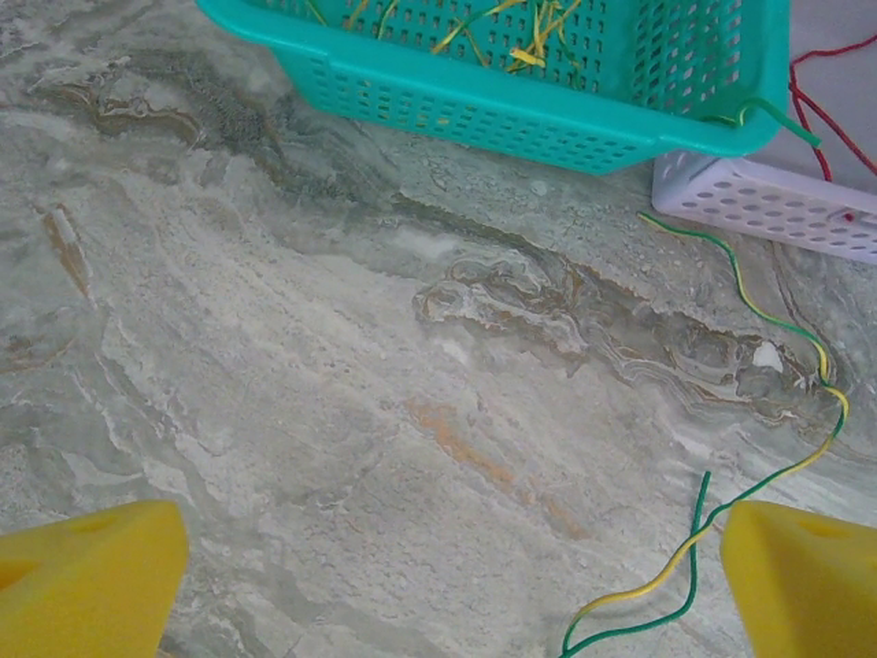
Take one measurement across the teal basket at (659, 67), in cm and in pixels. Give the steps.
Real size ≈ 23.7 cm
Edges: (296, 87), (785, 87)
Apparent size = 785 − 296 = 489 px
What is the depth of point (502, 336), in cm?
30.7
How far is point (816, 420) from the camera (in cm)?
33.4
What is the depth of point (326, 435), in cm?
28.1
